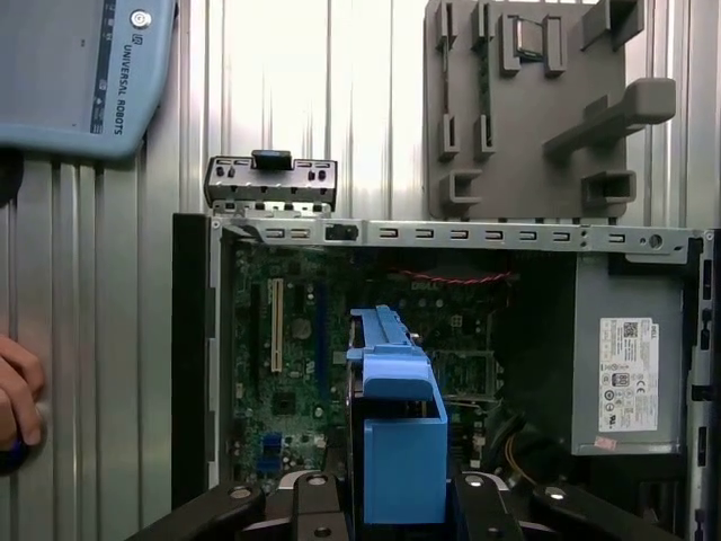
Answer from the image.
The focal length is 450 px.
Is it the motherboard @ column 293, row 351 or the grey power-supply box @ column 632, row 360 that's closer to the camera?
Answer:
the grey power-supply box
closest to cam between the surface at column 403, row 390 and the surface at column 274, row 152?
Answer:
the surface at column 403, row 390
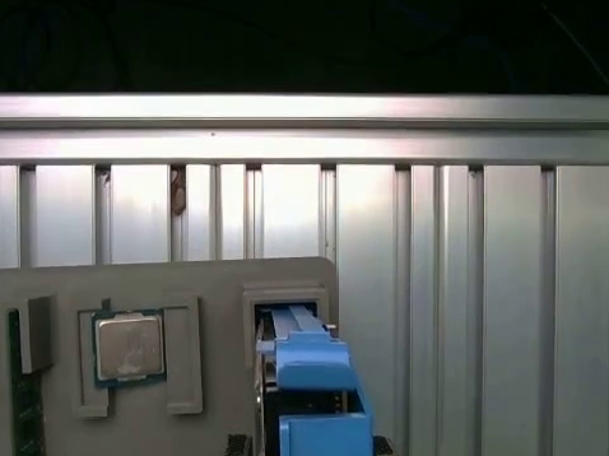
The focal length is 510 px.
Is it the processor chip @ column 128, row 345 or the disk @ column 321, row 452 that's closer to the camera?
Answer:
the disk
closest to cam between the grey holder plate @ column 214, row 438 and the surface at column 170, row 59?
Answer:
the grey holder plate @ column 214, row 438
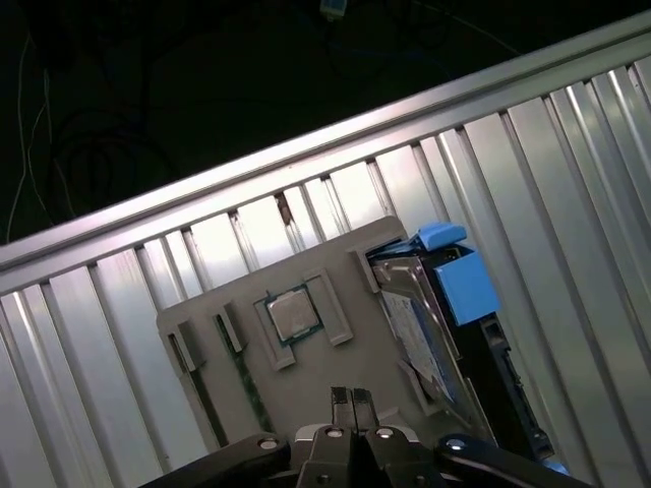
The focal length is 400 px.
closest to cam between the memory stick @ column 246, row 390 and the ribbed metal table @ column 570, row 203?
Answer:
the memory stick
